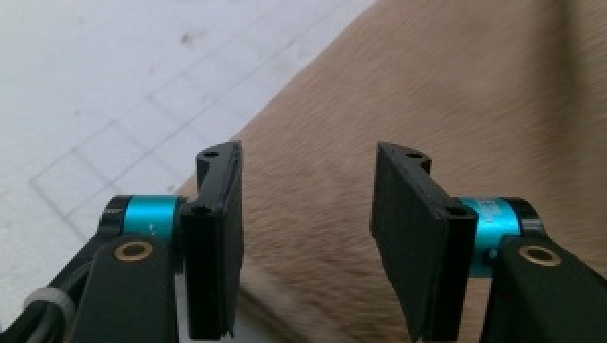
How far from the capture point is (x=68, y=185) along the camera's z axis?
0.517 feet

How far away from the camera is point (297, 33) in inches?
8.67

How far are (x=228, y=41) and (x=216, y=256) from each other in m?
0.161

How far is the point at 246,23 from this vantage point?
0.223 meters

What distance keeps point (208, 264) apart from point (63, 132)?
0.131 metres

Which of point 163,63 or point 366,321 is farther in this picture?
point 163,63

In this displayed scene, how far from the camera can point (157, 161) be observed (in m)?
0.167

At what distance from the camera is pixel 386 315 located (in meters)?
0.121

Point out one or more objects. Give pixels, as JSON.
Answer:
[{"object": "towel", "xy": [494, 98]}]

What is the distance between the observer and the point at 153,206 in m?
0.080

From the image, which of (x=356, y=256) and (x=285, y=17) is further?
(x=285, y=17)

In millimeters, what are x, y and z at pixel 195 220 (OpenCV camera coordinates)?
(-18, 8, 73)

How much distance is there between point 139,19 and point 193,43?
0.117 ft

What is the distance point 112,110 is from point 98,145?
1.9cm

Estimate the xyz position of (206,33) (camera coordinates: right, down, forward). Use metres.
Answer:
(-0.049, -0.070, 0.216)

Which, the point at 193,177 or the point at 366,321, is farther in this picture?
the point at 193,177

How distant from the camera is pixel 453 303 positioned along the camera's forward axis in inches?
3.02

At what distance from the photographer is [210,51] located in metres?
0.208
